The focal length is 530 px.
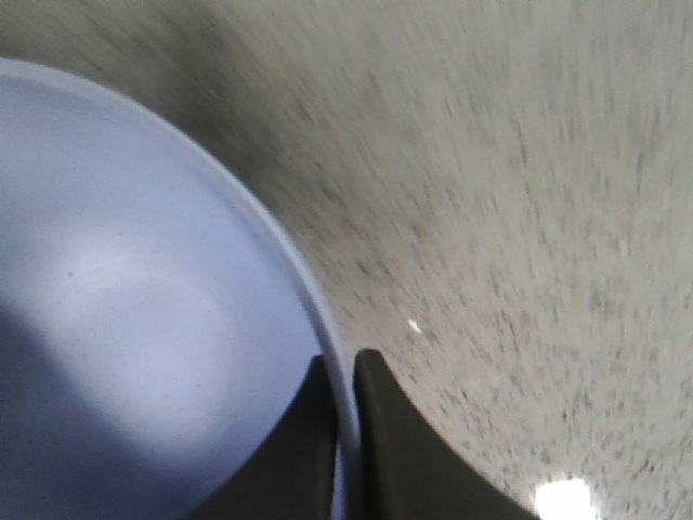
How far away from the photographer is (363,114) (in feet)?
0.715

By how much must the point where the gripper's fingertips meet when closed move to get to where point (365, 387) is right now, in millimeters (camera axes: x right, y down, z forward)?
(2, -7, -22)

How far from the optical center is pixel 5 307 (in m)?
0.155

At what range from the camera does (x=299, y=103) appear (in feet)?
0.720

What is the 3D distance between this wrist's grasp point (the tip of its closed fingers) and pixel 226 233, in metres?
0.059

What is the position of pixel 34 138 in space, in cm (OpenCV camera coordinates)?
(-8.0, -2.8, 13.5)

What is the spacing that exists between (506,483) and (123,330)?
149mm

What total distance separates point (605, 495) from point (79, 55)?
27.5cm

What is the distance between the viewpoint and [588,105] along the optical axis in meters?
0.215

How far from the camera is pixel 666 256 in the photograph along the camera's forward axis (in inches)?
8.18

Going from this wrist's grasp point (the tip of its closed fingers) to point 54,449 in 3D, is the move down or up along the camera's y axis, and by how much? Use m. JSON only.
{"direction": "down", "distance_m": 0.027}

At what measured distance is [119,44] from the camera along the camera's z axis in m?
0.226

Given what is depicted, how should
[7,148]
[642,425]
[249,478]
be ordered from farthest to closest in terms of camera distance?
[642,425] → [7,148] → [249,478]

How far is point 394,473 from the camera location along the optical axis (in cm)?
7.0

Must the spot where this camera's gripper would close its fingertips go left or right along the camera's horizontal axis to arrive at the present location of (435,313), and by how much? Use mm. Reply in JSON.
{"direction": "right", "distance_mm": 33}

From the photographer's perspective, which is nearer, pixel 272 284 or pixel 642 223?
pixel 272 284

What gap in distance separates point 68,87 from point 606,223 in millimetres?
189

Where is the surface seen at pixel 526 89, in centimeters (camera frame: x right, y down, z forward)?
(7.1, -6.5, 21.7)

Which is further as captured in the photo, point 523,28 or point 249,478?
point 523,28

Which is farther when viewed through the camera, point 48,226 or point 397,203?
point 397,203

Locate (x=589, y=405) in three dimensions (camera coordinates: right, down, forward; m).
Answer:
(0.091, 0.060, 0.205)

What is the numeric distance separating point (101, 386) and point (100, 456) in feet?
0.066

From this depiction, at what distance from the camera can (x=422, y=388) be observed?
0.207 metres

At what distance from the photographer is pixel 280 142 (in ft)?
0.714

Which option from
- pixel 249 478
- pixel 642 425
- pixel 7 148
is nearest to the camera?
pixel 249 478

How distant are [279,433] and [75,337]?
0.105 meters

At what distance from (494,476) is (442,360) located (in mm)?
47
